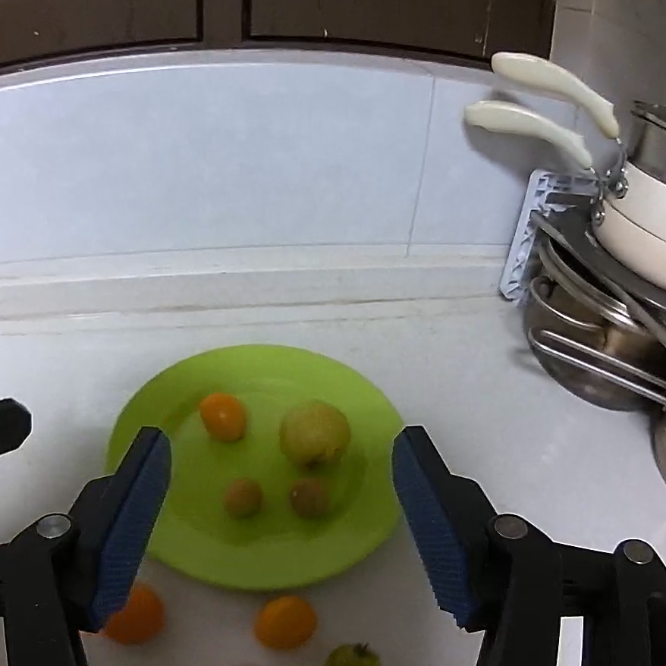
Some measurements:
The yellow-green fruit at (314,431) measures 49 millimeters across.
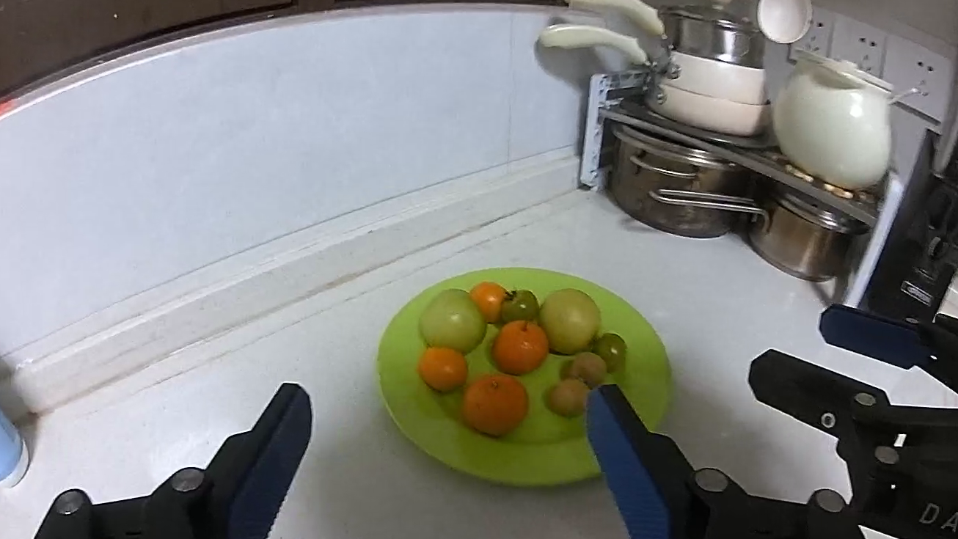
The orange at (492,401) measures 42 millimeters across.
